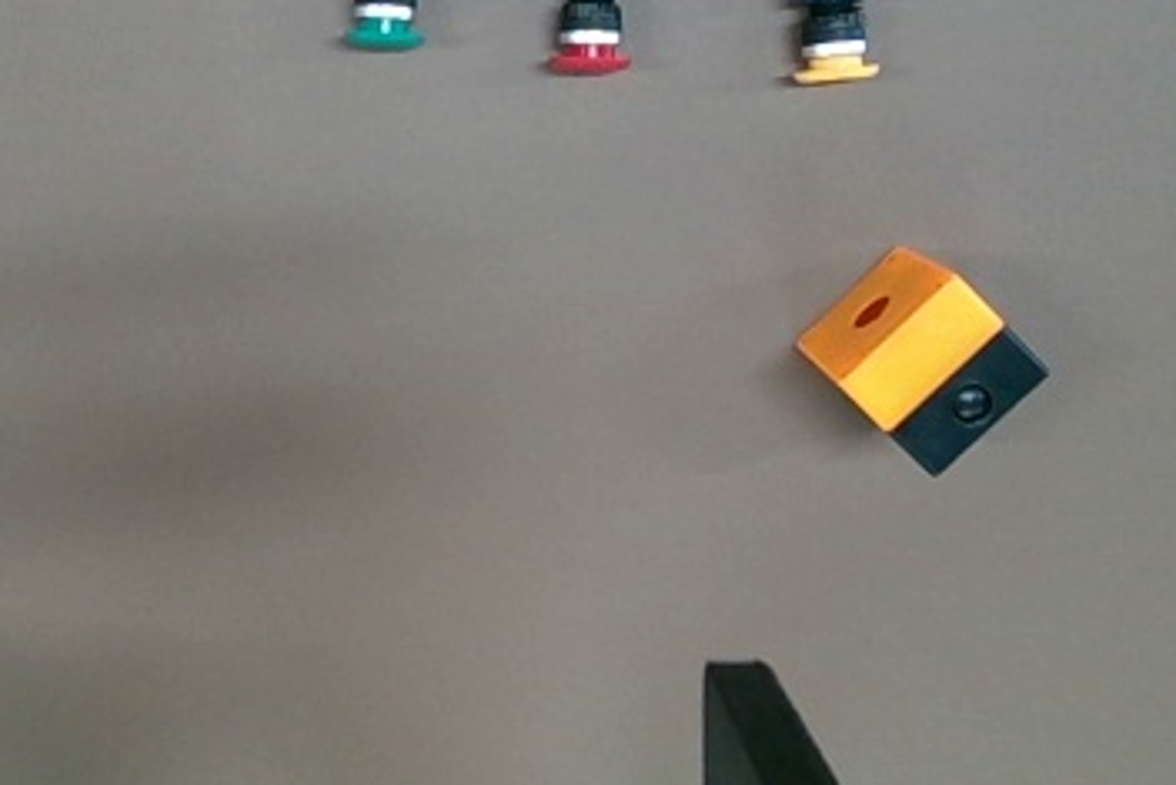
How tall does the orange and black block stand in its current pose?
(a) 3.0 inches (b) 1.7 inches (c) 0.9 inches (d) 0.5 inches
a
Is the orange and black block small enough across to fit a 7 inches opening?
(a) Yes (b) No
a
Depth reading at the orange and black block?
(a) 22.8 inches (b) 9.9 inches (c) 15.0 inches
a
